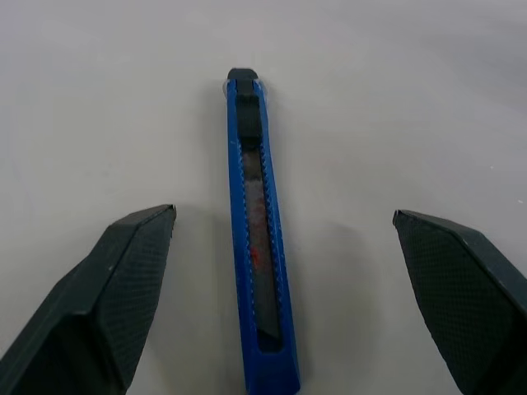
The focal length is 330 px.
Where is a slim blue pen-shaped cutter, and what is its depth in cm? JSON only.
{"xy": [264, 302], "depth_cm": 8.9}
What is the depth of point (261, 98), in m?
0.127
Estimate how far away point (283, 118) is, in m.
0.131
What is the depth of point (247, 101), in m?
0.125
